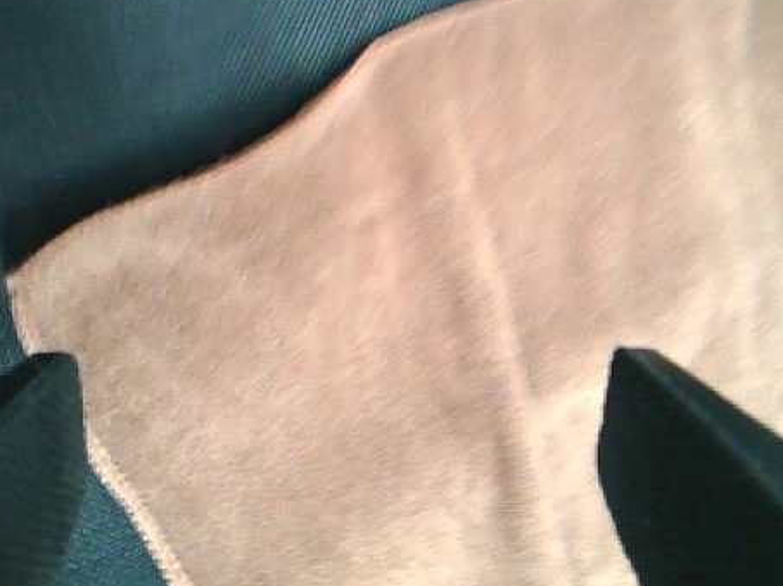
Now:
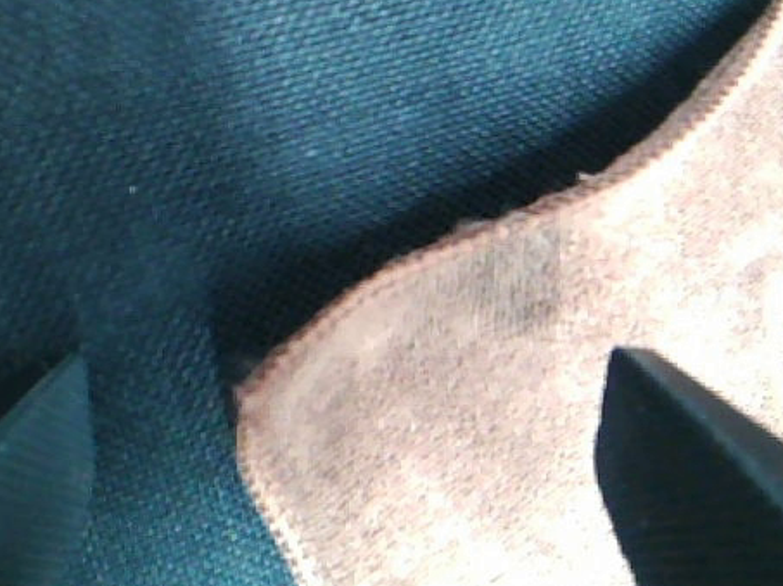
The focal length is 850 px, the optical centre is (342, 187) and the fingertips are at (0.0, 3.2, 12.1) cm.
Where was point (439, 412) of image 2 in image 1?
[156, 309]
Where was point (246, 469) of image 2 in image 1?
[23, 336]
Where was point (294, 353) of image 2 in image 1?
[49, 262]
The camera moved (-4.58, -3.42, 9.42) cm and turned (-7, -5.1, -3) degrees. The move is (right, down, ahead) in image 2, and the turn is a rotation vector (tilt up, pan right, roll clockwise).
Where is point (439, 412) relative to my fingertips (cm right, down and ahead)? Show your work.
Same point in image 1: (156, 309)
Lens distortion: small
With the camera's turn undone = (156, 309) rotated by (7, 5.1, 3) degrees = (232, 196)
Parallax in y = 196 - 412 = -216 px
Pixels from centre = 196 - 187 = 9 px
Depth = (focal length · move down - pixels from centre · move ahead) / parallax = (850 · (-3.42) - 9 · 9.42) / (-216) = (-2907 - 84.78) / (-216) = -2991.78 / (-216) = 13.9 cm
Right of the camera = (x - centre x) · depth / focal length = (439 - 342) · 13.9 / 850 = 1.6 cm
Down from the camera = (y - centre y) · depth / focal length = (412 - 187) · 13.9 / 850 = 3.7 cm
Offset = (right, down, depth) - fingertips = (1.6, 3.7, 13.9) - (0.0, 3.2, 12.1) = (1.6, 0.5, 1.8) cm
Between the fingers? maybe
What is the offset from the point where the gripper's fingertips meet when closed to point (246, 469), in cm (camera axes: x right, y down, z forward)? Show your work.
Same point in image 1: (23, 336)
Lens distortion: small
With the camera's turn undone = (23, 336) rotated by (7, 5.1, 3) degrees = (106, 214)
Parallax in y = 214 - 469 = -255 px
Pixels from centre = 214 - 187 = 27 px
Depth = (focal length · move down - pixels from centre · move ahead) / parallax = (850 · (-3.42) - 27 · 9.42) / (-255) = (-2907 - 254.34) / (-255) = -3161.34 / (-255) = 12.4 cm
Right of the camera = (x - centre x) · depth / focal length = (246 - 342) · 12.4 / 850 = -1.4 cm
Down from the camera = (y - centre y) · depth / focal length = (469 - 187) · 12.4 / 850 = 4.1 cm
Offset = (right, down, depth) - fingertips = (-1.4, 4.1, 12.4) - (0.0, 3.2, 12.1) = (-1.4, 0.9, 0.3) cm
Between the fingers? maybe
